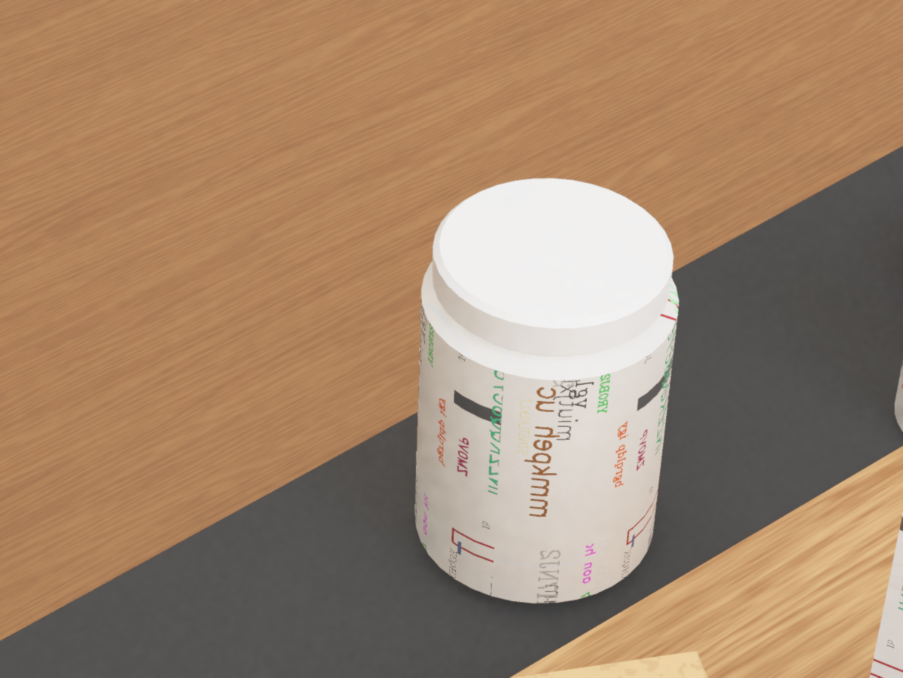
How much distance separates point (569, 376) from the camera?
78.0 centimetres

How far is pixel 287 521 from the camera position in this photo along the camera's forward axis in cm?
87.7

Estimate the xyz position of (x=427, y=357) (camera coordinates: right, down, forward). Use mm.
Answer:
(-8, 6, 809)

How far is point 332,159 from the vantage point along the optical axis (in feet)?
6.797

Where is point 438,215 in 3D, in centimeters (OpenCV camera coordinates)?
(-1.1, -9.8, 201.8)

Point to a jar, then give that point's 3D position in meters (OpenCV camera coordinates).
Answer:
(543, 389), at (0.029, 0.015, 0.782)

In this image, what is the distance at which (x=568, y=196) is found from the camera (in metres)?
0.819

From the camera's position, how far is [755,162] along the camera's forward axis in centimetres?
208.6

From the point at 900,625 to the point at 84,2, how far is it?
1634 mm

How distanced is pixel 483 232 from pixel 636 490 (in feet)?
0.330

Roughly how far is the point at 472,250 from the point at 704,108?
54.13 inches

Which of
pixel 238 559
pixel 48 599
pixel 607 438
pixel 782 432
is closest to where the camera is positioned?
pixel 607 438

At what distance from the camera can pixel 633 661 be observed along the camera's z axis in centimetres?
73.2

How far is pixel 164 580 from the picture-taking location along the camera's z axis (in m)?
0.854

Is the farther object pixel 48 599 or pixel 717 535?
pixel 48 599

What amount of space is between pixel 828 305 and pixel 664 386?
18.3 cm

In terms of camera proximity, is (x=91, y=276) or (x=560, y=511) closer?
(x=560, y=511)

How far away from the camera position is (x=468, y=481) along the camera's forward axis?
818mm
